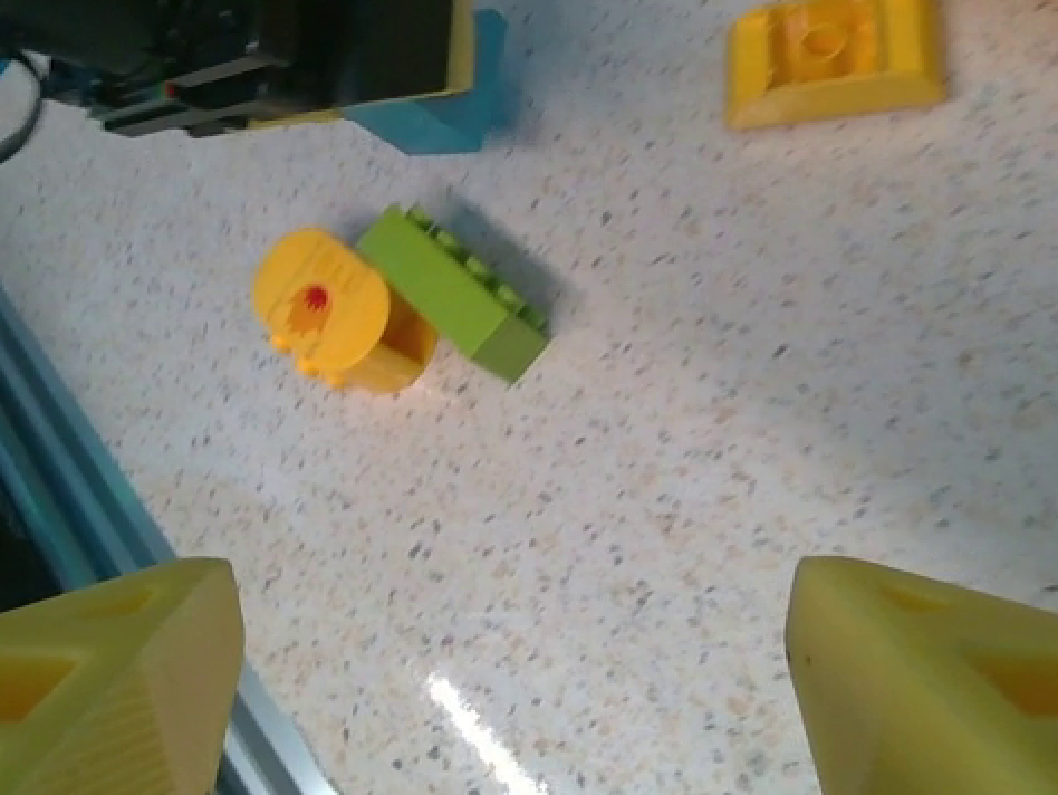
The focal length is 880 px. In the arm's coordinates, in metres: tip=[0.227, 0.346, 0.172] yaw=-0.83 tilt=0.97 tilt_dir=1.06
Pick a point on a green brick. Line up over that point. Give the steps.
Green brick: pixel (463, 291)
Spot straight below the gripper: (776, 646)
Error right in the image ≈ -0.074 m
Error up in the image ≈ 0.101 m
Image right, in the arm's axes = (cos(yaw), sin(yaw)) = (cos(-0.83), sin(-0.83)) = (0.675, -0.738)
Image up, in the arm's axes = (-sin(yaw), cos(yaw)) = (0.738, 0.675)
Move = error right × image right + error up × image up = -0.074 × (0.675, -0.738) + 0.101 × (0.738, 0.675) = (0.025, 0.123) m
New position = tip + move = (0.227, 0.346) + (0.025, 0.123) = (0.252, 0.469) m
Length of the move = √(0.025² + 0.123²) = 0.126 m
Lined up before the move (within 0.02 m)? 0.126 ≥ 0.02, so no
